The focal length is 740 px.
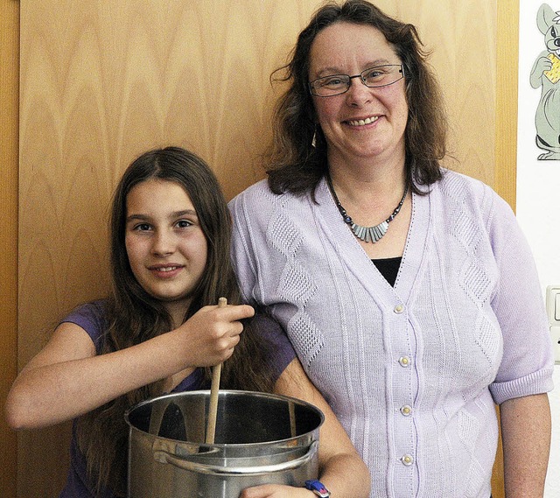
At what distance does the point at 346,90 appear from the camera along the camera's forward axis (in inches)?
45.2

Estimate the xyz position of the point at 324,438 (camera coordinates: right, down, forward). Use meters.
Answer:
(0.06, 0.26, 1.03)

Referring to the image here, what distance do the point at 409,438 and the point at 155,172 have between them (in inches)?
21.5

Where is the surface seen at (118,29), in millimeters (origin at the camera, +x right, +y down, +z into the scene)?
(-288, -392, 1330)

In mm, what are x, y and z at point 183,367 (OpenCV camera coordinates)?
(-117, 143, 899)

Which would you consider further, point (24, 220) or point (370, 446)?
point (24, 220)

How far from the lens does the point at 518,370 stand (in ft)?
3.87

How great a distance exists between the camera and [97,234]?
1.37 metres

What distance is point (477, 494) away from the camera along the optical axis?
1122 millimetres

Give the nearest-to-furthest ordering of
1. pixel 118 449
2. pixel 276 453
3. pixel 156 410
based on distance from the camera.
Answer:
pixel 276 453 → pixel 156 410 → pixel 118 449

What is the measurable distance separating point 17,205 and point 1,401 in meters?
0.37

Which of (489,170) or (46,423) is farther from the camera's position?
(489,170)

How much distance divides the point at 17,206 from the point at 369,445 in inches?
30.2

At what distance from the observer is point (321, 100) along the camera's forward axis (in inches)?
46.2

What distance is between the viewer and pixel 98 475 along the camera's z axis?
1064 mm

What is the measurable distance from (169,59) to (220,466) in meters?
0.85

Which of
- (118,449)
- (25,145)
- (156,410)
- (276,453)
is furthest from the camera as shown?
(25,145)

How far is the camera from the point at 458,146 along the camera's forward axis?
4.55ft

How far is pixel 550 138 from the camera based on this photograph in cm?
139

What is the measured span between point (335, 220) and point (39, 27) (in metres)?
0.64

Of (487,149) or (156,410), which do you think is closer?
(156,410)

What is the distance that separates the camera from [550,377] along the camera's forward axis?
1.19m

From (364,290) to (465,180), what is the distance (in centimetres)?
26
